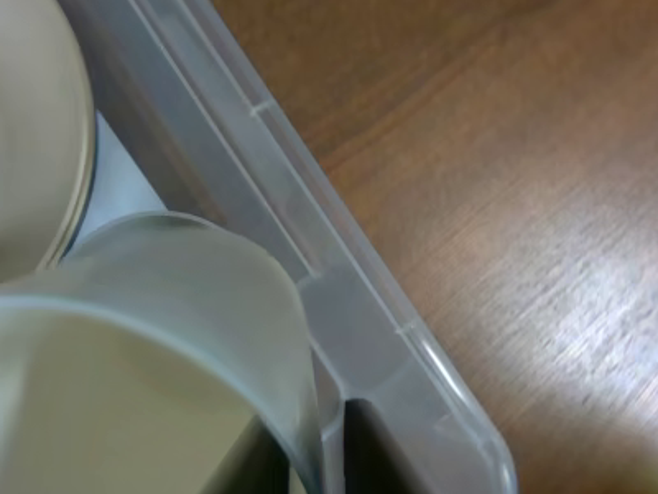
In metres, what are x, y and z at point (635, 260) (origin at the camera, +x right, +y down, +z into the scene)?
(0.197, 0.009, 0.343)

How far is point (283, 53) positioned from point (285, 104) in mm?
30

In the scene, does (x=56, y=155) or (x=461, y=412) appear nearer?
(x=56, y=155)

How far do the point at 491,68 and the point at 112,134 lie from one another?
0.229 metres

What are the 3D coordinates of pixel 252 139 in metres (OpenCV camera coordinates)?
(-0.043, -0.060, 0.297)

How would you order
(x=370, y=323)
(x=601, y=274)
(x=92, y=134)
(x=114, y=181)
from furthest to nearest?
(x=601, y=274)
(x=370, y=323)
(x=114, y=181)
(x=92, y=134)

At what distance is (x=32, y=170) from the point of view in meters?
0.229

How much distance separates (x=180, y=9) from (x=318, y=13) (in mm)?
79

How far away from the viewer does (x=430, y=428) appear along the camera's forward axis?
11.95 inches

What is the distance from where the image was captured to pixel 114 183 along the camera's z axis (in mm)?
275

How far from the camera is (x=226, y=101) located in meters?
0.296

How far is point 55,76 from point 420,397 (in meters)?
0.242

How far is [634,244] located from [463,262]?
121 mm

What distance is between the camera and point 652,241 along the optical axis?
1.140 ft

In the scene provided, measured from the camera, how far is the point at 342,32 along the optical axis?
12.40 inches

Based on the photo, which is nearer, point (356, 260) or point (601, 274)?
point (356, 260)

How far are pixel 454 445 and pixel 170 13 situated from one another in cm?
29.2

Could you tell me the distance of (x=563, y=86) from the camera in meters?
0.344

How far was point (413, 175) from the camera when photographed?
12.45 inches

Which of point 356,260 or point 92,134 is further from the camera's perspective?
point 356,260

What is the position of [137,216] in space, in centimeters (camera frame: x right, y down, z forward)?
(-10.0, -1.6, 27.5)

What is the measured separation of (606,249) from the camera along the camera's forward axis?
0.340m

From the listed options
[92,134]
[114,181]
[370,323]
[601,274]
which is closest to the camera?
[92,134]
